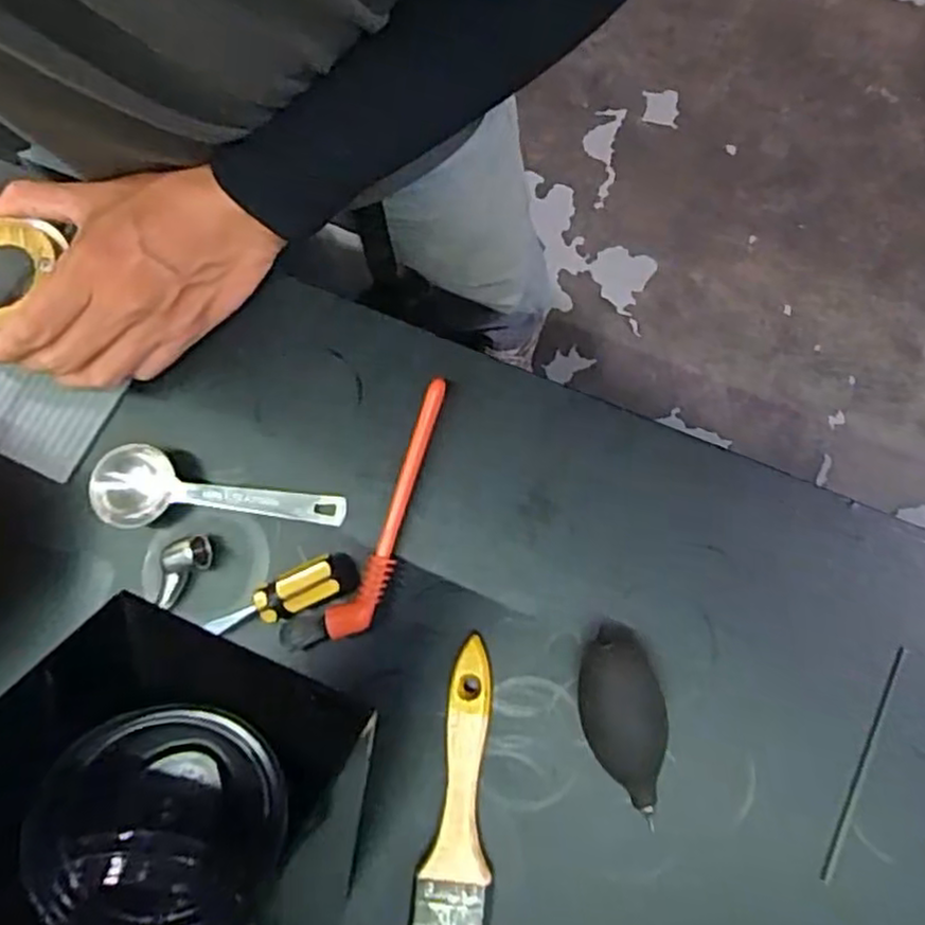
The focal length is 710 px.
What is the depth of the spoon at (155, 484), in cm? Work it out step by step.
Edge pixels: (89, 499), (344, 497)
Real size parallel to the image plane ≈ 14.0 cm
Apparent size = √((344 - 89)² + (499 - 497)²) = 255 px
Distance = focal length · real size / apparent size = 710 · 14.0 / 255 = 39.0 cm
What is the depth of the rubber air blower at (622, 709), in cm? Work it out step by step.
Edge pixels: (632, 628), (632, 805)
Real size parallel to the image plane ≈ 8.7 cm
Apparent size = 805 - 628 = 177 px
Distance = focal length · real size / apparent size = 710 · 8.7 / 177 = 34.9 cm
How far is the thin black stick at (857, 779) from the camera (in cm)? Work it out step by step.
Edge pixels: (902, 646), (824, 883)
Real size parallel to the image plane ≈ 12.7 cm
Apparent size = √((902 - 824)² + (883 - 646)²) = 250 px
Distance = focal length · real size / apparent size = 710 · 12.7 / 250 = 36.1 cm
